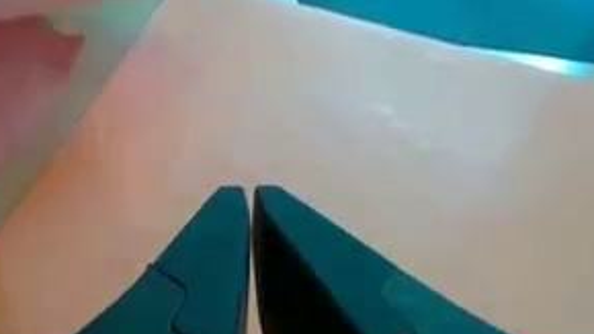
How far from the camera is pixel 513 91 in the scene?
0.338 meters

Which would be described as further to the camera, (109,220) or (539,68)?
(539,68)

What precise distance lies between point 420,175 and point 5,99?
16.6cm

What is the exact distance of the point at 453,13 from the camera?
383 millimetres

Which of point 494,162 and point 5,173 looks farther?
point 494,162

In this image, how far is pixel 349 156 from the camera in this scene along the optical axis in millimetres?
271

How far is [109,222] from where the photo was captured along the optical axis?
0.212 metres

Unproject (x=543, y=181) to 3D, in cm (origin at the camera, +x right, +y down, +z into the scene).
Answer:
(9.7, 0.5, 29.1)

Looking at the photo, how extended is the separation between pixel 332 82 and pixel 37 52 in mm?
133

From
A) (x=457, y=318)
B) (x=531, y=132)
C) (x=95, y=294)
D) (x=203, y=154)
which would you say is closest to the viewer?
(x=457, y=318)

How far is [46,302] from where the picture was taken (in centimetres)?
18.4

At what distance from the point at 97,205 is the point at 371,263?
0.503ft

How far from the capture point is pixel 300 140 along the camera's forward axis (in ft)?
0.889

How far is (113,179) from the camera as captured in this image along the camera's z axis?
8.92 inches

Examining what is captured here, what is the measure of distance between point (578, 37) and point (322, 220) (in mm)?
344

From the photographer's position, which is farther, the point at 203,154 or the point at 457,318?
the point at 203,154

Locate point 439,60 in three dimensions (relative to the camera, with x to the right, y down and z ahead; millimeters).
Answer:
(69, -54, 345)

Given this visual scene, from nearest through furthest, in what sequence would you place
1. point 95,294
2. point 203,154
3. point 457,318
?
point 457,318 < point 95,294 < point 203,154

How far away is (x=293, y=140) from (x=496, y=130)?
97mm

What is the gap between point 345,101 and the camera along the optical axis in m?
0.299

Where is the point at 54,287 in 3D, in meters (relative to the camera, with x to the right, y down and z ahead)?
(-0.071, 0.036, 0.188)

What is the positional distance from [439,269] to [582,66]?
191 millimetres

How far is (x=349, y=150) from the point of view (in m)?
0.273
